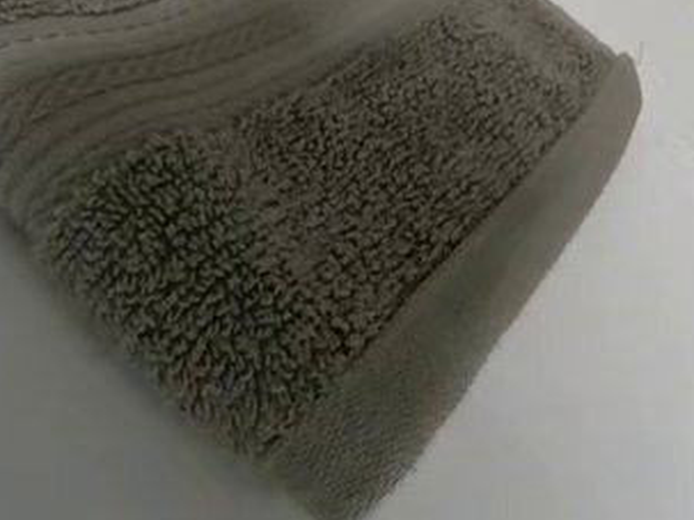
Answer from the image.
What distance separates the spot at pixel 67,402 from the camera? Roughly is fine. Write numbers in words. fifteen centimetres
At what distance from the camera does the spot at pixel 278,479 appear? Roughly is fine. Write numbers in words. sixteen centimetres
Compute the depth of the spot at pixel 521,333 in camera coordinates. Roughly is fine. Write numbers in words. twenty-one centimetres
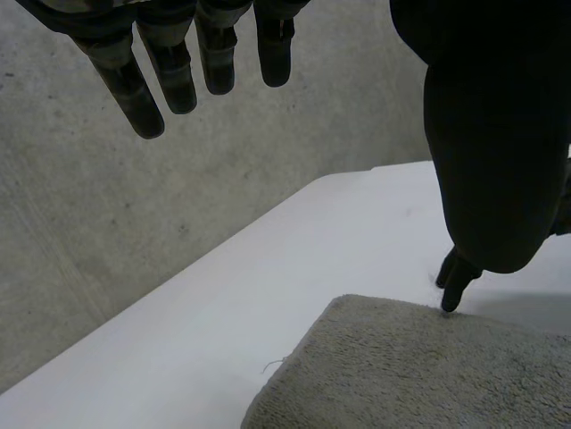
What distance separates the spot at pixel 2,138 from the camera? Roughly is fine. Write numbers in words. fifty-three centimetres
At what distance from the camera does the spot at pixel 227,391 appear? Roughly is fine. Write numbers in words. thirty-five centimetres
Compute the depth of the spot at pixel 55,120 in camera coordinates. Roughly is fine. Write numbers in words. fifty-eight centimetres
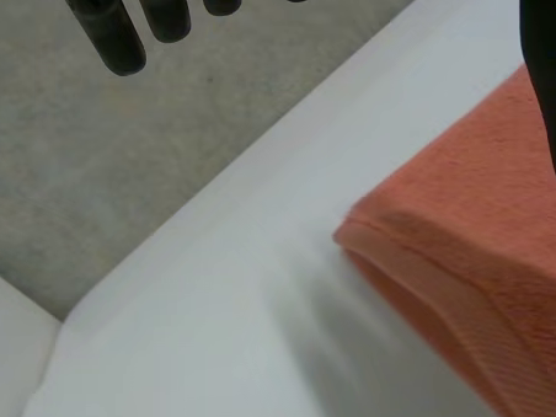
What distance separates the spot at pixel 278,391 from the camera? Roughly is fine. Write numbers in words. twenty-five centimetres
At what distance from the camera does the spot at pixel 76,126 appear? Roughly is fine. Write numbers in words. sixty centimetres
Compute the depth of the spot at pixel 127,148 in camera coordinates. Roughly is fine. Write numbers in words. sixty-three centimetres
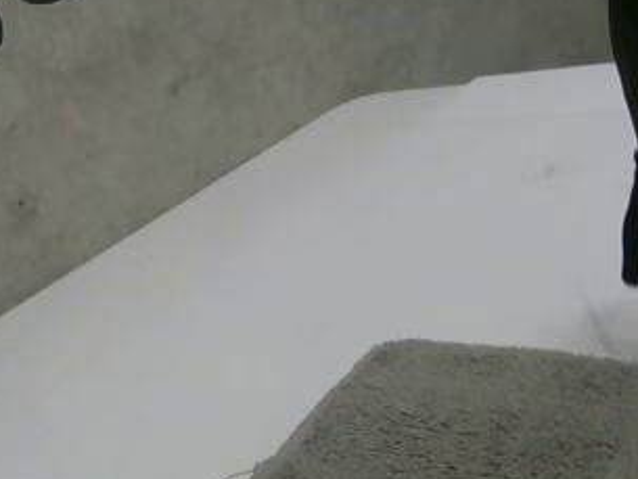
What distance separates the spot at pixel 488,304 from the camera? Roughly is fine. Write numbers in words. forty-five centimetres
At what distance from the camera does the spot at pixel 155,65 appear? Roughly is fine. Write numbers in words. eighty-one centimetres
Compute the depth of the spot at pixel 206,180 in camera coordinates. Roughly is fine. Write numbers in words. eighty-six centimetres
